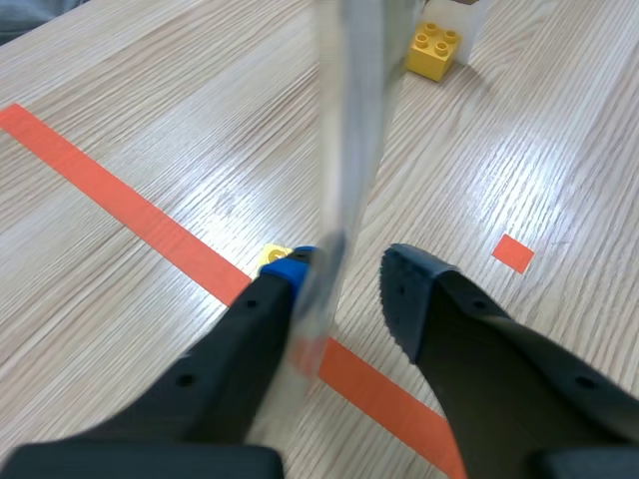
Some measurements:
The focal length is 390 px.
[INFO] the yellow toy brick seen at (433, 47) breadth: 33mm
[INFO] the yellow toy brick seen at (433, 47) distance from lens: 298mm
